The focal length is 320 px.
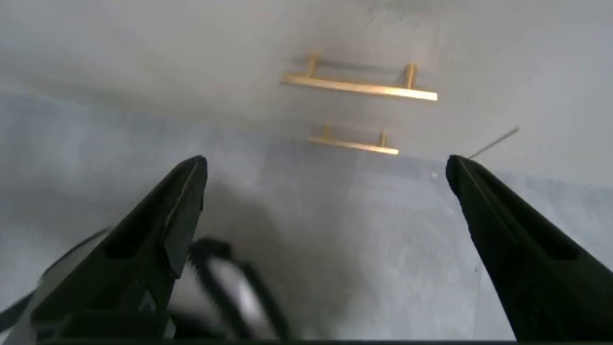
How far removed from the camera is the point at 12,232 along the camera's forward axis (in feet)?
2.515

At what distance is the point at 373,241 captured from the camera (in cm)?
65.2

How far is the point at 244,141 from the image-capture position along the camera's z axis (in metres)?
0.711

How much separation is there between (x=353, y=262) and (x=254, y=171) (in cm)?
28.6

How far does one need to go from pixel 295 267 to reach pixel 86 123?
0.613 metres

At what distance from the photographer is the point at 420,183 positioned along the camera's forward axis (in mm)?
659

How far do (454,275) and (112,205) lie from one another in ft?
2.509

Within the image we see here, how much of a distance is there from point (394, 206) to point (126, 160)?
0.619 meters

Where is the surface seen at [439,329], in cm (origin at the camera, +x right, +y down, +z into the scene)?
(25.9, 30.7, 61.5)

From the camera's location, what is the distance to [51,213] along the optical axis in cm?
75.4

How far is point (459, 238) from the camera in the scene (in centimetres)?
63.6

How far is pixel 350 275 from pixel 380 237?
9.9 cm

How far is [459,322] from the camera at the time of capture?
614 mm

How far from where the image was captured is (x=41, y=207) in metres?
0.759

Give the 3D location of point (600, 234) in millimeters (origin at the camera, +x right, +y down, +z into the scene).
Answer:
(570, 120, 611)

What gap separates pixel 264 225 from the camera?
0.681 m

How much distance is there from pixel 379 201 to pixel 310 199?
144 millimetres

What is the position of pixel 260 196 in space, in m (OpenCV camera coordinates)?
(-0.100, 0.053, 0.688)
